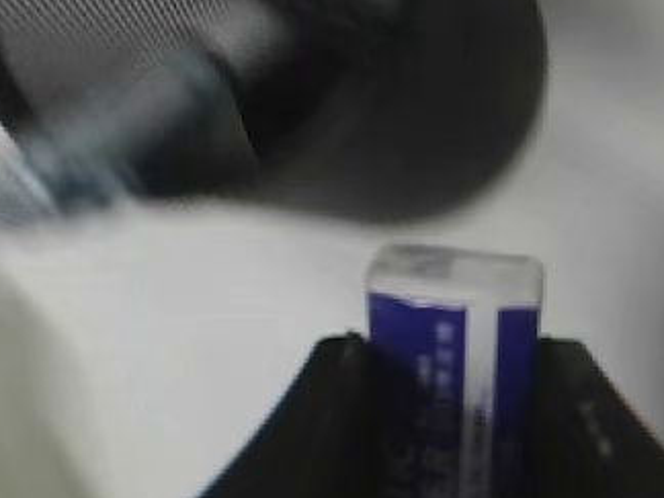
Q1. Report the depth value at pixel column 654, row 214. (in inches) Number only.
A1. 8.6

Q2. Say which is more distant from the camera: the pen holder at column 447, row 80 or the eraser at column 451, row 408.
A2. pen holder

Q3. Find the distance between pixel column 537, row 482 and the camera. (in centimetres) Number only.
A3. 10.8

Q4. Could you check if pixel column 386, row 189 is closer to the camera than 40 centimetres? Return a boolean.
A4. True

